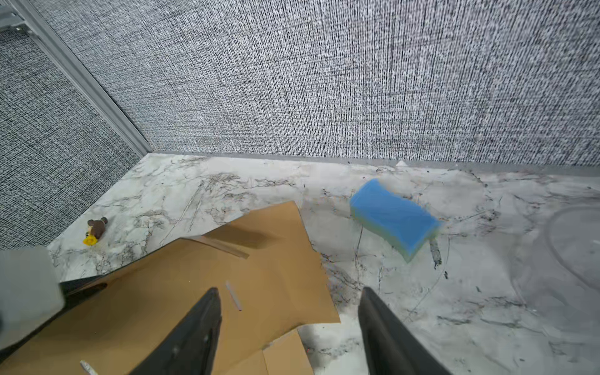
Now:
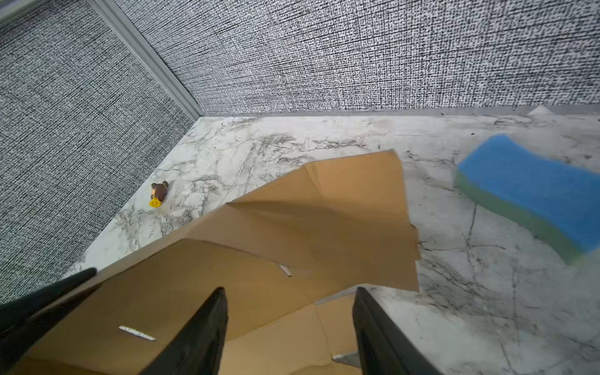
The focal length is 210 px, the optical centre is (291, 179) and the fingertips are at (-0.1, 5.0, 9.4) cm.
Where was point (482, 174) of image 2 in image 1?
[363, 206]
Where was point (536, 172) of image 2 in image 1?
[390, 204]
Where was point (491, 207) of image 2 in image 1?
[370, 228]
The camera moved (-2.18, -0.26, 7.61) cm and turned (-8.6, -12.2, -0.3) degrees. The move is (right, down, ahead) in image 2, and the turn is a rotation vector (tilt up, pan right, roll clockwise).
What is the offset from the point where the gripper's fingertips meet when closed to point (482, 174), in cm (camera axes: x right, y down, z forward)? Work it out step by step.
Match in image 1: (363, 206)
Lens distortion: small
Corrected for the turn = (363, 206) rotated by (8.6, 12.2, 0.3) degrees = (417, 176)
Parallax in x = 417 - 482 = -65 px
Pixels from centre = 417 - 291 = 126 px
Depth = (focal length * move right - pixels from centre * move ahead) / parallax = (210 * (-2.18) - 126 * 7.61) / (-65) = (-457.8 - 958.86) / (-65) = -1416.66 / (-65) = 21.8 cm
Right of the camera: about 20.0 cm
Down from the camera: about -0.5 cm
Offset = (right, down, depth) - fingertips = (20.0, -0.5, 21.8) - (-0.1, 5.0, 9.4) = (20.1, -5.5, 12.4) cm
Would the fingertips close on that exact spot? no
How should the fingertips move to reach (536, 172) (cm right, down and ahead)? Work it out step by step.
Match in image 1: (390, 204)
Lens distortion: small
Corrected for the turn = (390, 204) rotated by (8.6, 12.2, 0.3) degrees = (451, 174)
Parallax in x = 451 - 536 = -85 px
Pixels from centre = 451 - 291 = 160 px
Depth = (focal length * move right - pixels from centre * move ahead) / parallax = (210 * (-2.18) - 160 * 7.61) / (-85) = (-457.8 - 1217.6) / (-85) = -1675.4 / (-85) = 19.7 cm
Right of the camera = (x - centre x) * depth / focal length = (536 - 291) * 19.7 / 210 = 23.0 cm
Down from the camera = (y - centre y) * depth / focal length = (172 - 179) * 19.7 / 210 = -0.7 cm
Offset = (right, down, depth) - fingertips = (23.0, -0.7, 19.7) - (-0.1, 5.0, 9.4) = (23.1, -5.7, 10.3) cm
Would the fingertips close on that exact spot? no
